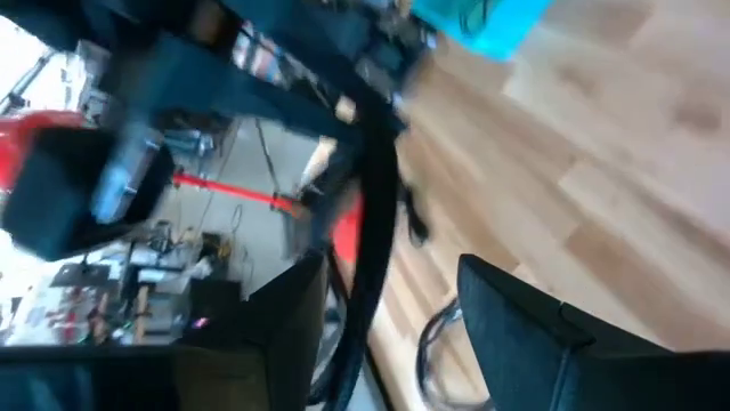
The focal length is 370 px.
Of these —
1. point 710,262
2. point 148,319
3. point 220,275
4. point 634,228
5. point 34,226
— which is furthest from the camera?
point 220,275

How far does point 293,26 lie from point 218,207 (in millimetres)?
5428

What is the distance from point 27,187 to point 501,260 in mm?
415

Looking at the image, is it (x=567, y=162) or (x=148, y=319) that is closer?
(x=567, y=162)

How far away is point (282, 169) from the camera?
145.16 inches

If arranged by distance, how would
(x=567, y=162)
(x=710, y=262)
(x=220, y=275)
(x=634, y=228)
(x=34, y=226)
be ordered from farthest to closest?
1. (x=220, y=275)
2. (x=567, y=162)
3. (x=634, y=228)
4. (x=710, y=262)
5. (x=34, y=226)

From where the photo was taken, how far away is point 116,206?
0.14 meters

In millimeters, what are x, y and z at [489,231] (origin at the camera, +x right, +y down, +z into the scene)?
(150, 27, 453)

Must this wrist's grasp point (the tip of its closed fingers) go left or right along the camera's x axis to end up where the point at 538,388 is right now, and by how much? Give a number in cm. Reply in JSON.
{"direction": "right", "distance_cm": 2.1}

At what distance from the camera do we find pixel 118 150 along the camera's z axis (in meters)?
0.14

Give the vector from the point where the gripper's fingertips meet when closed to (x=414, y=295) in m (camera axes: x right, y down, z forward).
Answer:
(0.058, 0.106, 0.427)

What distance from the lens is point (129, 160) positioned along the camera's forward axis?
140 mm

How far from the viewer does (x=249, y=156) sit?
456.6 centimetres

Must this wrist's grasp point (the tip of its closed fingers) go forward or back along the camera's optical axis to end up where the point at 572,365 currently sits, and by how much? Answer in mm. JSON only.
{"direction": "back", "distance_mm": 53}

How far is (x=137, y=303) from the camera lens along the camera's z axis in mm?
3606

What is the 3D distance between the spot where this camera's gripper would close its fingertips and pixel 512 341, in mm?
41

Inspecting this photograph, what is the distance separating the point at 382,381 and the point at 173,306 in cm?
382.2

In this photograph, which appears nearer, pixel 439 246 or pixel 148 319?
pixel 439 246

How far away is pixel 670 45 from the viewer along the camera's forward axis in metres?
0.33

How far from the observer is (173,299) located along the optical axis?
3.81m

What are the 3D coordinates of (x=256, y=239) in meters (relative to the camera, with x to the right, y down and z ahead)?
(-1.164, 0.315, 3.861)

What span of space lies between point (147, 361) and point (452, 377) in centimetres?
47.8

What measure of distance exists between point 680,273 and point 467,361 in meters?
0.24

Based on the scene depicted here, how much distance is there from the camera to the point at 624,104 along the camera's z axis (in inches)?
13.99

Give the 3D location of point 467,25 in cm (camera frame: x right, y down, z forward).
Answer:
(13.0, -23.9, 48.0)

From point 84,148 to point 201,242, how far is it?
200.12 inches

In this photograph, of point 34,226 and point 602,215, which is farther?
point 602,215
